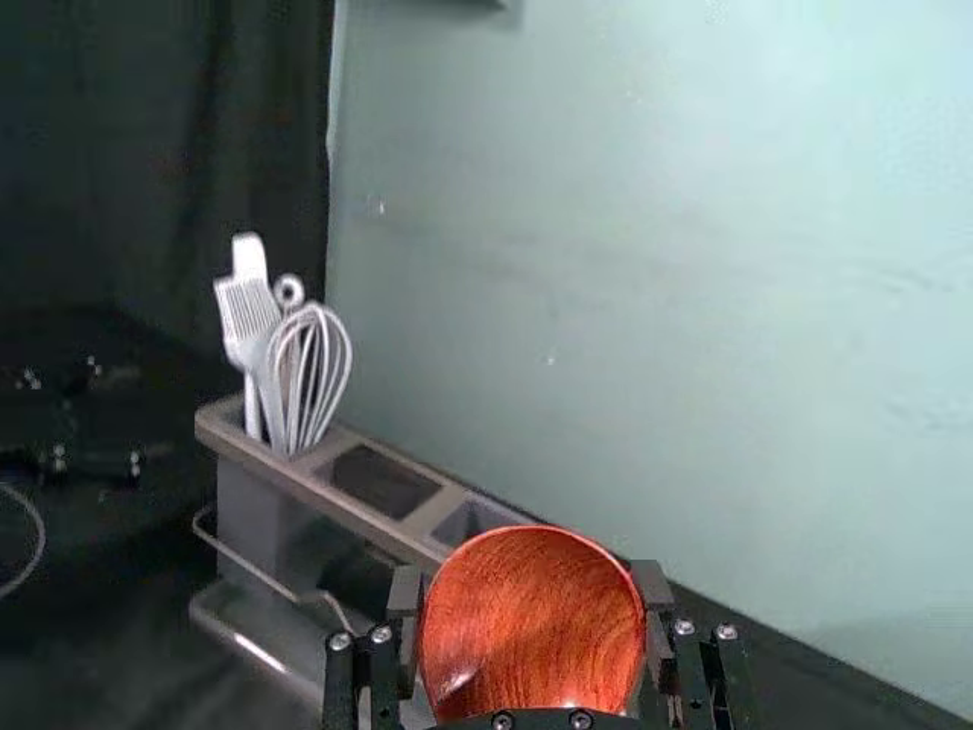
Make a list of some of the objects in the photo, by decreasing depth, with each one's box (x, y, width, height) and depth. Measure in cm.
1. gray spatula: [231, 233, 37, 207]; 35.1 cm
2. gray utensil holder: [195, 395, 339, 206]; 34.8 cm

